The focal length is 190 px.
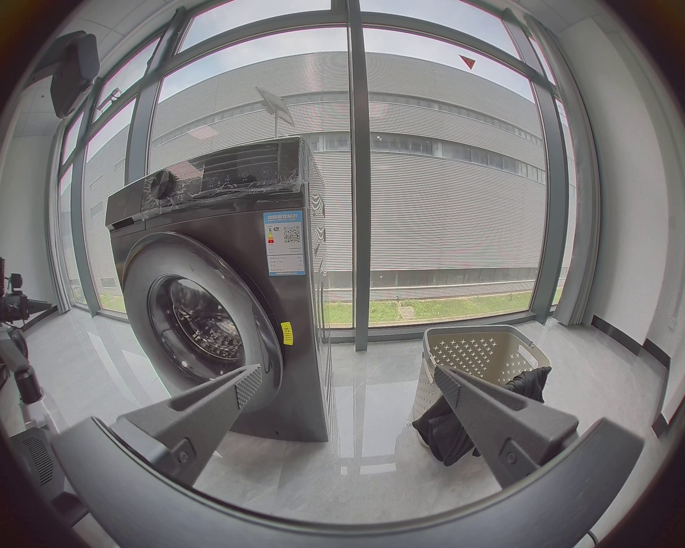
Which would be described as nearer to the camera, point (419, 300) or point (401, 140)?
point (401, 140)

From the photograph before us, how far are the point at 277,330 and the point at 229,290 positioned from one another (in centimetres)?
12.0

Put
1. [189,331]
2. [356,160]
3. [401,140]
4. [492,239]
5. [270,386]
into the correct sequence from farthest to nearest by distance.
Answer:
1. [492,239]
2. [401,140]
3. [356,160]
4. [189,331]
5. [270,386]

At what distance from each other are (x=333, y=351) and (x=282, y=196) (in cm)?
91.4

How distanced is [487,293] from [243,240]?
1434 millimetres

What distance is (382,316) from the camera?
1.112 m

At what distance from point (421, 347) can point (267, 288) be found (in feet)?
3.224

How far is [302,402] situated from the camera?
0.418 m

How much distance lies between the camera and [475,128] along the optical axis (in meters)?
0.771

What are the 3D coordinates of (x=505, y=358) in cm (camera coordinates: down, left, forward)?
(31.4, -60.7, 51.6)

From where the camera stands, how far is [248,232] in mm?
294

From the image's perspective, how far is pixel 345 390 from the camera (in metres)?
0.732

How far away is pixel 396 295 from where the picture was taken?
3.518 feet

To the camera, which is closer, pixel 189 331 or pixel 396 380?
pixel 189 331

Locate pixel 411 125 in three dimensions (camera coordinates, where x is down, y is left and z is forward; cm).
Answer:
(-78.3, -36.2, 78.1)

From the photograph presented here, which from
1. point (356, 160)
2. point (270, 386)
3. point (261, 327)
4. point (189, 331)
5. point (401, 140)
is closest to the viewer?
point (261, 327)

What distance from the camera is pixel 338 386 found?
75.5cm

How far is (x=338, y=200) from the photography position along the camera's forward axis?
2.942 ft

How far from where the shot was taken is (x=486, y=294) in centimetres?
109.1

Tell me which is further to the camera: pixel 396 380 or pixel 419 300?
pixel 419 300

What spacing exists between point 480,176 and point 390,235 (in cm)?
68.1

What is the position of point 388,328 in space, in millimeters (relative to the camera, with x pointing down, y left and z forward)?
(339, -288, 1121)

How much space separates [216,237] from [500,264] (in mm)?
1502
